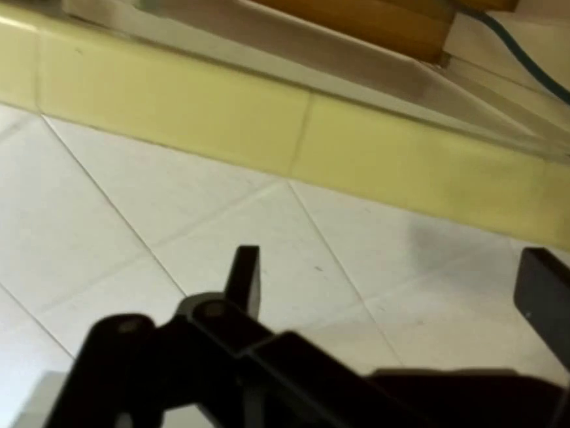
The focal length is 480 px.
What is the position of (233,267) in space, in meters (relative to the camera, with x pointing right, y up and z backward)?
(-0.015, -0.016, -0.143)

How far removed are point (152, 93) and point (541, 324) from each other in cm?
23.2

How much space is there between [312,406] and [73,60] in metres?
0.261

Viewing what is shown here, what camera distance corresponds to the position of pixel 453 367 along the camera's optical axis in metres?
0.363

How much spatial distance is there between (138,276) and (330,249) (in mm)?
134

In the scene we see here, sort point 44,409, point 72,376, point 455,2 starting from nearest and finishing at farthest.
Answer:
point 72,376 → point 44,409 → point 455,2

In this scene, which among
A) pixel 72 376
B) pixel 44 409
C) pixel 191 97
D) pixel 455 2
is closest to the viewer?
pixel 72 376

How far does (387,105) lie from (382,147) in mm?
28

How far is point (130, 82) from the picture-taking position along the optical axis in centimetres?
27.9

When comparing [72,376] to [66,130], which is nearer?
[72,376]

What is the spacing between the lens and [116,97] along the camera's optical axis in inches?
11.15

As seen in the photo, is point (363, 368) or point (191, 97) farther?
point (363, 368)

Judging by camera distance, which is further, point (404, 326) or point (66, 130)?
point (404, 326)

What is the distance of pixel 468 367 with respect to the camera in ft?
1.186

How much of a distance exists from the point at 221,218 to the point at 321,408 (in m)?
0.244

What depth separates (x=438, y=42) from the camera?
3.790 ft

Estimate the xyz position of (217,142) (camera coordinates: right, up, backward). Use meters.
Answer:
(-0.041, 0.044, -0.292)

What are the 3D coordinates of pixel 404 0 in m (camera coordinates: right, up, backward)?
(0.280, 0.497, -1.115)

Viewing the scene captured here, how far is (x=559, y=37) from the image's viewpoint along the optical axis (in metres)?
0.739

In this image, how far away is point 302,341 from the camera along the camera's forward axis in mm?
97

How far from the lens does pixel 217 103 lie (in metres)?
0.283

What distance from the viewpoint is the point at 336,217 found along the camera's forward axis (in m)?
0.313

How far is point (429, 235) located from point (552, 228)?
3.09 inches
